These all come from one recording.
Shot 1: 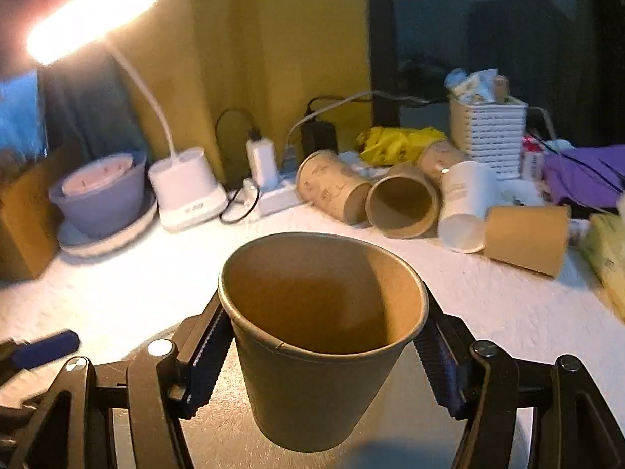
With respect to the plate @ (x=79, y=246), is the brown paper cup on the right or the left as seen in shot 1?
right

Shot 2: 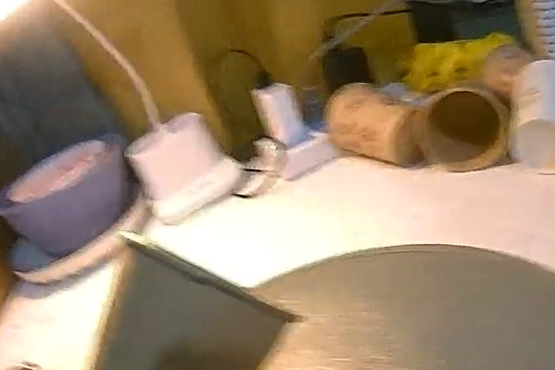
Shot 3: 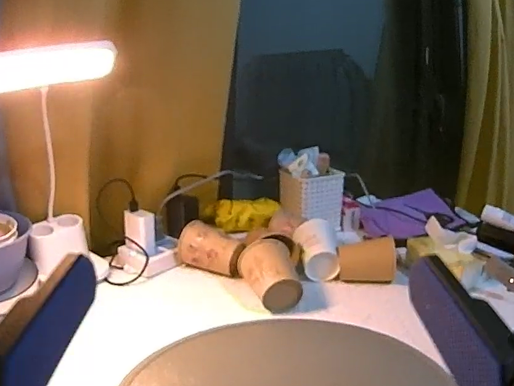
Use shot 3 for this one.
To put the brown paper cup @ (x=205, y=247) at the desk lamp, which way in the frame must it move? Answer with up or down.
up

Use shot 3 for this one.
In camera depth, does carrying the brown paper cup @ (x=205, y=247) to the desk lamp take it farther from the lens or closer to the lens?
closer

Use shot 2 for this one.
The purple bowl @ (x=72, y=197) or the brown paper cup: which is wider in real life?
the purple bowl

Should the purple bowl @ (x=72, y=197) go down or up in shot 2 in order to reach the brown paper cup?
up

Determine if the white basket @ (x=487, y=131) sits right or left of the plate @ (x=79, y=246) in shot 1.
right

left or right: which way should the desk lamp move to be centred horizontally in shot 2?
right

